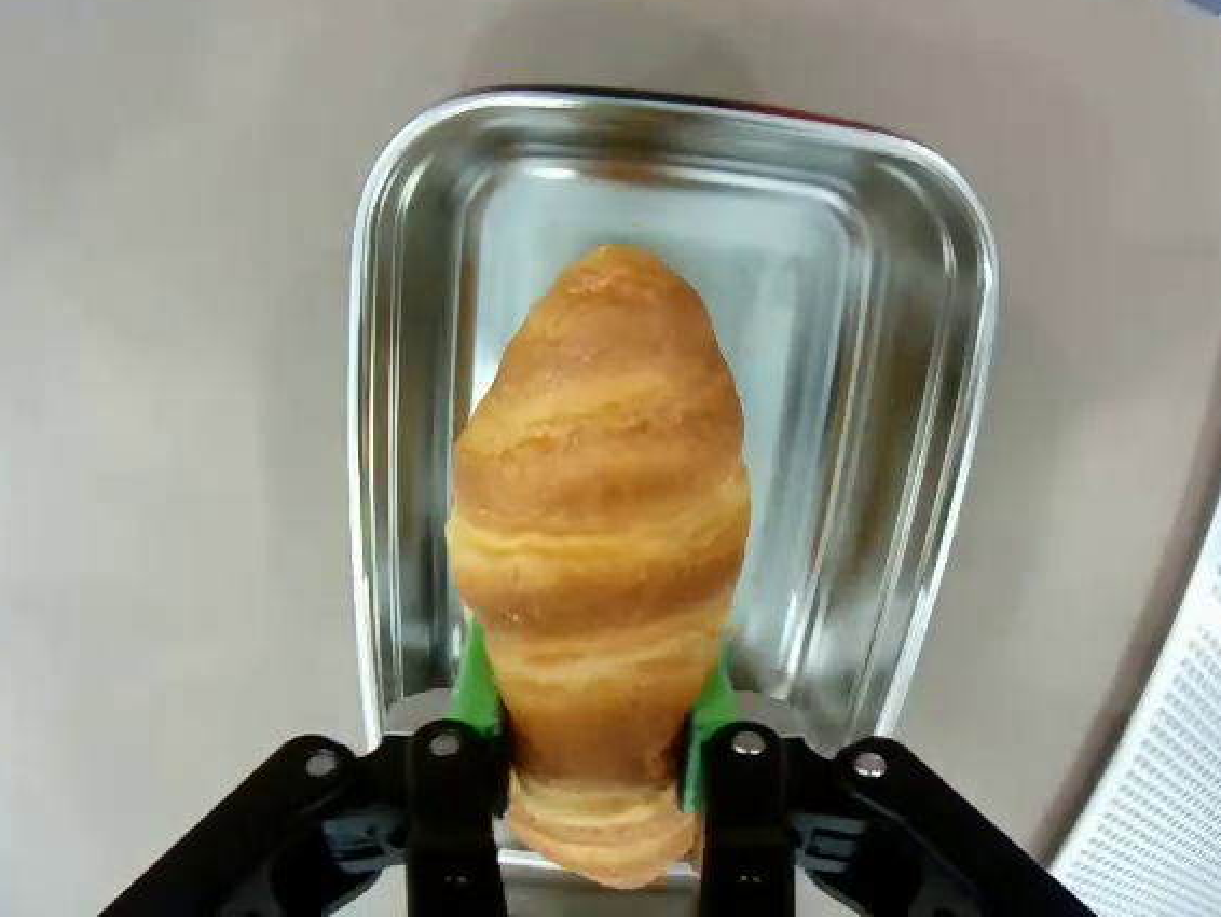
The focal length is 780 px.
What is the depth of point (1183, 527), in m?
0.217
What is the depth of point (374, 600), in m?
0.172
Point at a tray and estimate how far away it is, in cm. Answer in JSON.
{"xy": [835, 249], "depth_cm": 18.9}
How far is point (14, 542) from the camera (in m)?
0.227
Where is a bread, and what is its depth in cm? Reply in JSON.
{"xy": [600, 518], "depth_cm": 10.8}
